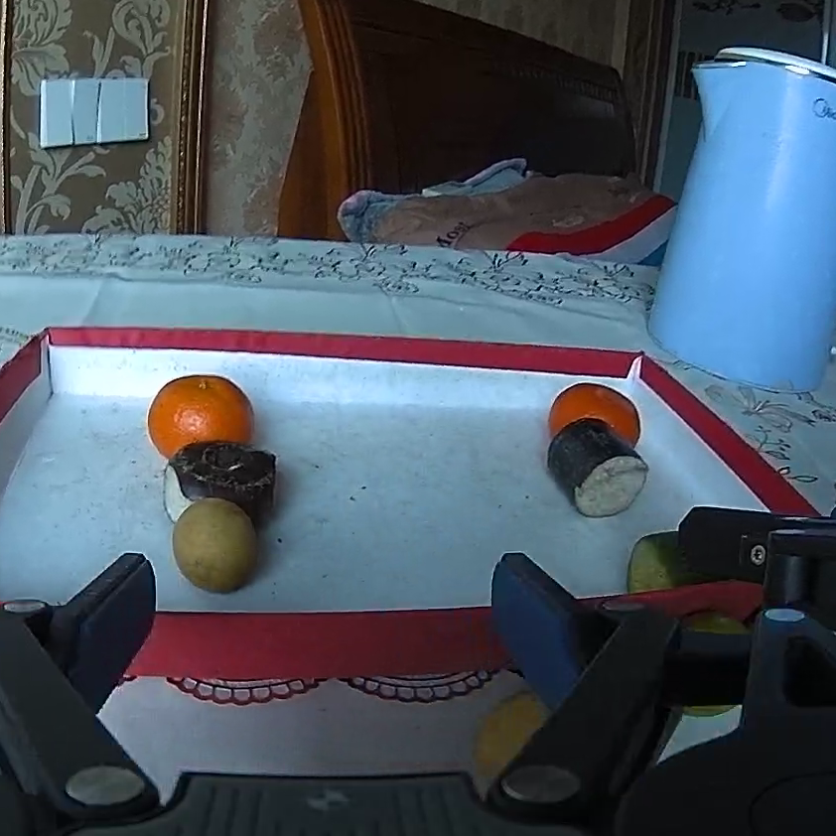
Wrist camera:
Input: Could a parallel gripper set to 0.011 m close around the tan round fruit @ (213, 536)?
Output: No
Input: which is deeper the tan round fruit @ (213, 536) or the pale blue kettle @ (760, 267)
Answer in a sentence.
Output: Ranking the tan round fruit @ (213, 536) and the pale blue kettle @ (760, 267) by depth, the farther comes out as the pale blue kettle.
